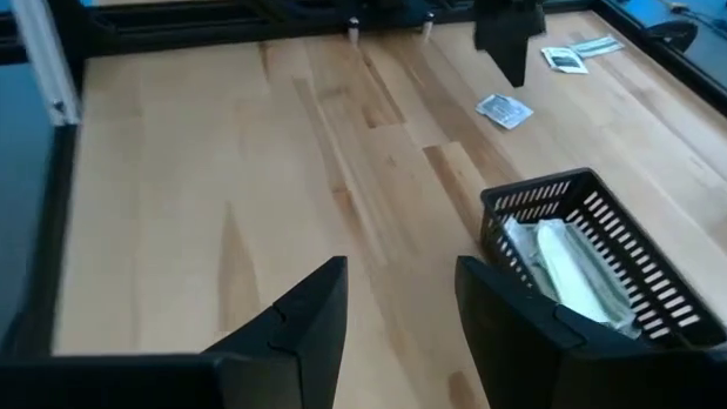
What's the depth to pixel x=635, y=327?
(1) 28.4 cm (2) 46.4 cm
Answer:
(1) 28.4 cm
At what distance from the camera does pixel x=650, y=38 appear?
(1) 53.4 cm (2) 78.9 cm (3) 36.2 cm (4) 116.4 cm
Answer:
(1) 53.4 cm
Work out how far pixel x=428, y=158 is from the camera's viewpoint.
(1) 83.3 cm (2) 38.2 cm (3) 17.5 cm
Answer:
(2) 38.2 cm
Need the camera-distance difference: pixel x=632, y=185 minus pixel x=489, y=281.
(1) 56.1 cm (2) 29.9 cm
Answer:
(2) 29.9 cm
